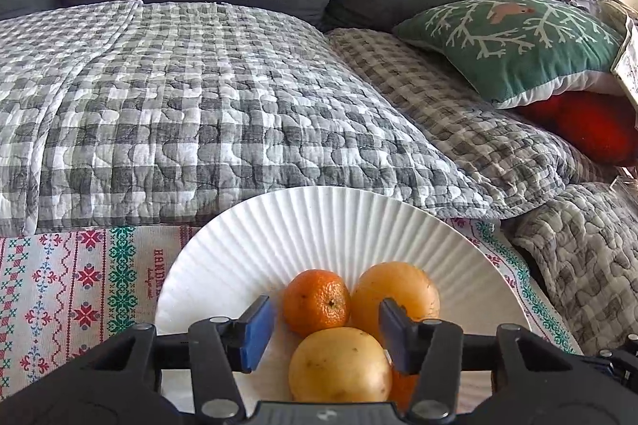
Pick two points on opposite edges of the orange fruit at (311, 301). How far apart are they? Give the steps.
True span ~ 3.7 cm
Edge pixels: (282, 310), (348, 291)
Apparent span = sqrt((348 - 282)**2 + (310 - 291)**2) = 69 px
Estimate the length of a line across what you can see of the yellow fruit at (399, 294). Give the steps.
True span ~ 4.8 cm
Edge pixels: (351, 316), (430, 280)
Apparent span = sqrt((430 - 351)**2 + (316 - 280)**2) = 87 px
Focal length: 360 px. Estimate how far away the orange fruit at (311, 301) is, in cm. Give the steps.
Distance from the camera = focal length * true span / apparent span = 360 * 3.7 / 69 = 19.3 cm
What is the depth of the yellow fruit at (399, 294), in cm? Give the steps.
Distance from the camera = focal length * true span / apparent span = 360 * 4.8 / 87 = 19.9 cm
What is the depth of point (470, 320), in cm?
20.9
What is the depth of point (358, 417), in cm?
6.1
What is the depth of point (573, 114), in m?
0.42
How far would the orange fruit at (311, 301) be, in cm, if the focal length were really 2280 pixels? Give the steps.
Distance from the camera = focal length * true span / apparent span = 2280 * 3.7 / 69 = 122.3 cm
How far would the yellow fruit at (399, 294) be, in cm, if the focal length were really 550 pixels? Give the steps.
Distance from the camera = focal length * true span / apparent span = 550 * 4.8 / 87 = 30.3 cm
